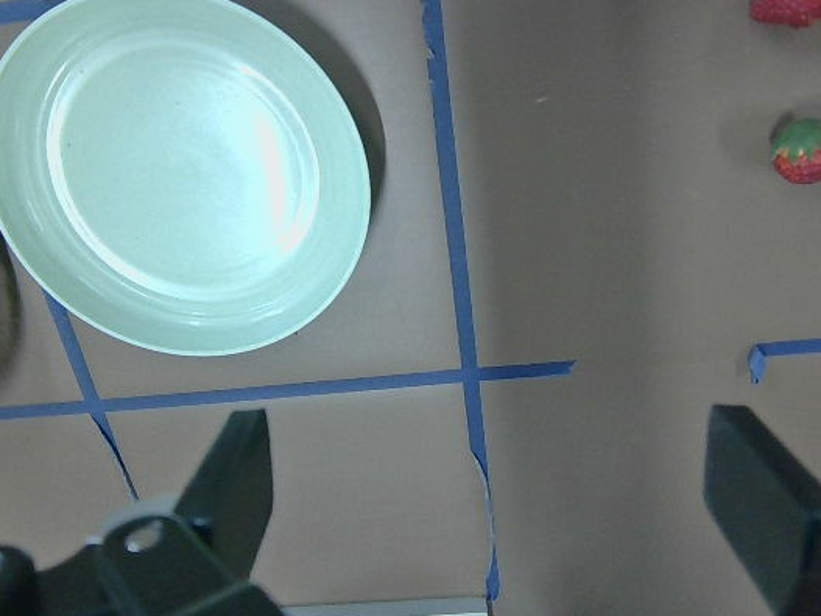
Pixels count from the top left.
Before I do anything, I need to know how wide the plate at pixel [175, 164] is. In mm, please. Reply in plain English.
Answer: Width-wise, the plate at pixel [175, 164] comes in at 195 mm.
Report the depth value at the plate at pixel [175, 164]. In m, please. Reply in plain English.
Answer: From the lens, the plate at pixel [175, 164] is about 0.380 m away.
